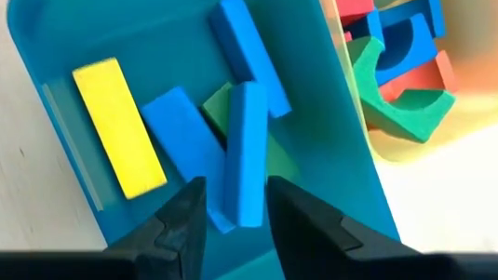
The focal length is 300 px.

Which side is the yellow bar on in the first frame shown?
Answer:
left
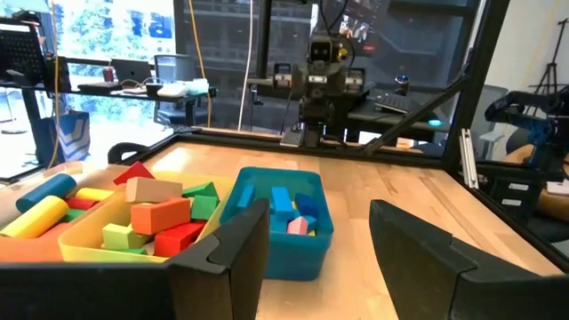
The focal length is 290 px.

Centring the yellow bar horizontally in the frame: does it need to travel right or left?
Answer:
right
